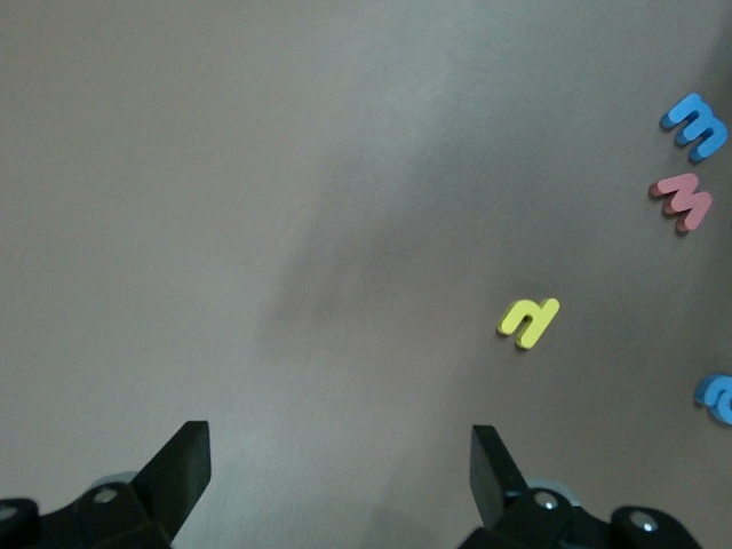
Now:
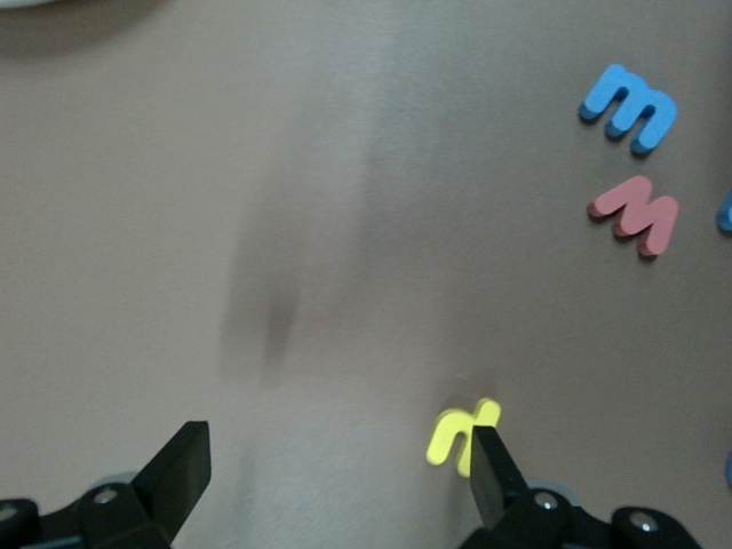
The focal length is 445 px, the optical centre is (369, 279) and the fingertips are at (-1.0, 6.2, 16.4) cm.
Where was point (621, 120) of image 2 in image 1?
[689, 133]
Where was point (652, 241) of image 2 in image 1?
[688, 220]
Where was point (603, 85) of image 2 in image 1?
[683, 105]
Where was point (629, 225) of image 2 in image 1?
[676, 205]
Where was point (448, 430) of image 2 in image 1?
[519, 311]
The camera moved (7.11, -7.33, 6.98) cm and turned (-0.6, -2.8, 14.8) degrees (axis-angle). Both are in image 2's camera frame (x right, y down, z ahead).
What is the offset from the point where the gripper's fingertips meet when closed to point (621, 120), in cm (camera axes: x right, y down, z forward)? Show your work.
Match in image 1: (689, 133)
Lens distortion: small
Without the rotation = (689, 133) rotated by (0.6, 2.8, -14.8) degrees = (673, 40)
Disparity in y = 40 - 120 = -80 px
Pixels from centre = 40 - 279 = -239 px
Depth = (focal length * move down - pixels from centre * move ahead) / disparity = (445 * (-7.33) - (-239) * 6.98) / (-80) = (-3261.85 - (-1668.22)) / (-80) = -1593.63 / (-80) = 19.9 cm
Right of the camera: about 11.4 cm
Down from the camera: about -7.2 cm
Offset = (right, down, depth) - fingertips = (11.4, -7.2, 19.9) - (-1.0, 6.2, 16.4) = (12.4, -13.4, 3.5) cm
Is that point where the fingertips would close? no
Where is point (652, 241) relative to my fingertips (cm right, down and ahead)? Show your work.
Match in image 1: (688, 220)
Lens distortion: small
Without the rotation = (688, 220) rotated by (0.6, 2.8, -14.8) degrees = (695, 128)
Disparity in y = 128 - 241 = -113 px
Pixels from centre = 128 - 279 = -151 px
Depth = (focal length * move down - pixels from centre * move ahead) / disparity = (445 * (-7.33) - (-151) * 6.98) / (-113) = (-3261.85 - (-1053.98)) / (-113) = -2207.87 / (-113) = 19.5 cm
Right of the camera = (x - centre x) * depth / focal length = (652 - 369) * 19.5 / 445 = 12.4 cm
Down from the camera = (y - centre y) * depth / focal length = (241 - 279) * 19.5 / 445 = -1.7 cm
Offset = (right, down, depth) - fingertips = (12.4, -1.7, 19.5) - (-1.0, 6.2, 16.4) = (13.4, -7.9, 3.1) cm
Is that point where the fingertips would close? no
